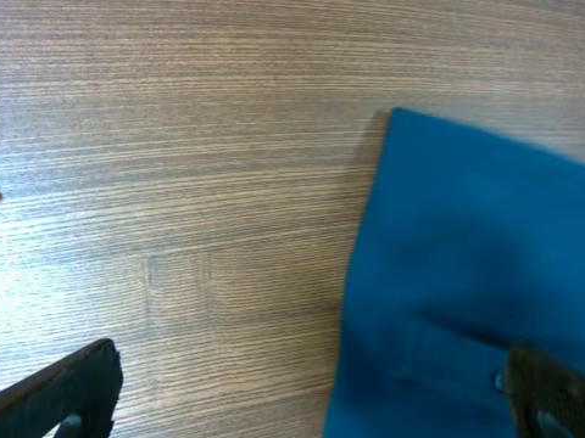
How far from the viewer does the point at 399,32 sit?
29.7 cm

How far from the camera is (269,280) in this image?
26.5 cm

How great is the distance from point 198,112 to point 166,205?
2.51 inches

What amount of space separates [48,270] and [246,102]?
159 mm

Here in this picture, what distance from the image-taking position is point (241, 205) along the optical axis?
0.867 ft

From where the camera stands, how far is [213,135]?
0.263m

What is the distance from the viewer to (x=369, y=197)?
0.930 ft

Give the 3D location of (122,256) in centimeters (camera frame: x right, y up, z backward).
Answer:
(-10.3, -2.3, -24.7)

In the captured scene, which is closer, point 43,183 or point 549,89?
point 43,183

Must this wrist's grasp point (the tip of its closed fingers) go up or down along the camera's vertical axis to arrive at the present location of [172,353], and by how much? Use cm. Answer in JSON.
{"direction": "down", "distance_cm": 5.0}

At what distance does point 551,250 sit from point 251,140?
23.1cm

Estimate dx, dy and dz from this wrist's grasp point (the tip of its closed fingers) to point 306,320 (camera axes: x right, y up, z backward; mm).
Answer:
(5, -35, -173)

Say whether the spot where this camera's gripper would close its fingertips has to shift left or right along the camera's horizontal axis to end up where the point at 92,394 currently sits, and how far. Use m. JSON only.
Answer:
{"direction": "left", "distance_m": 0.047}

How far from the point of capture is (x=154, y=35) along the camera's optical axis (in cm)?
25.9

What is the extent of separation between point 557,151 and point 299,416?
0.979 ft

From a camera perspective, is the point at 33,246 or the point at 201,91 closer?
the point at 33,246

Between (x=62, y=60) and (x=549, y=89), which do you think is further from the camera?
(x=549, y=89)

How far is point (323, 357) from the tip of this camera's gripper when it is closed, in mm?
185

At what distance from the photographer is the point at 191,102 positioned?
26.1 cm

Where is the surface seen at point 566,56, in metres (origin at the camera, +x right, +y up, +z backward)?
(0.241, 0.144, -0.332)

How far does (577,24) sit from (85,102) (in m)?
0.405

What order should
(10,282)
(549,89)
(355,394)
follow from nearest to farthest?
(10,282)
(355,394)
(549,89)

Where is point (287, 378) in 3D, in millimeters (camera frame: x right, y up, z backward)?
(-3, -107, -263)

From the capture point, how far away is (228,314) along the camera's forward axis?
25.8 cm

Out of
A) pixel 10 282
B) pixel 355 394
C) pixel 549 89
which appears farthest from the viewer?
pixel 549 89

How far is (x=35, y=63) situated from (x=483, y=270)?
31.8 centimetres

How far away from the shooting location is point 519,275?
10.79 inches
